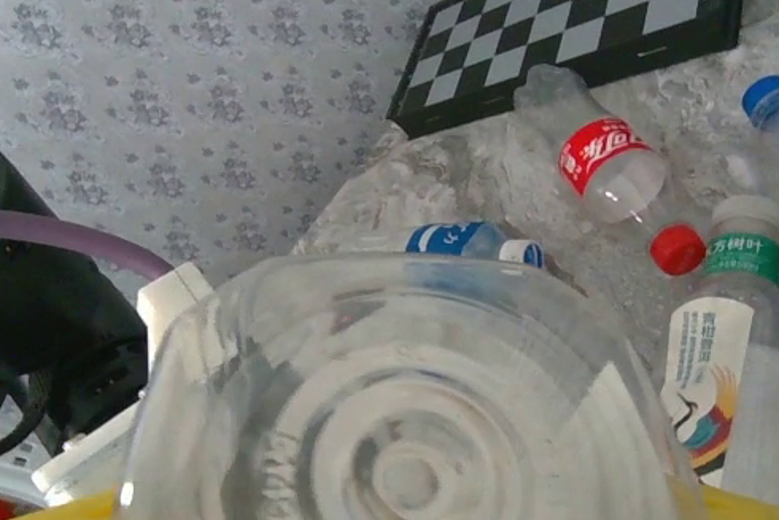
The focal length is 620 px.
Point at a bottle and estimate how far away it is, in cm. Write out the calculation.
Pixel: (622, 180)
Edge pixels: (582, 200), (641, 139)
Size in the image = √((641 - 582)² + (200 - 139)²) = 85 px
Physical size ≈ 5.7 cm
Depth = focal length × physical size / size in the image = 620 × 5.7 / 85 = 41.6 cm
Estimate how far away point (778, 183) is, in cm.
40.1
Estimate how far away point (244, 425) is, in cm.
7.9
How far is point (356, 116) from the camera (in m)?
0.81
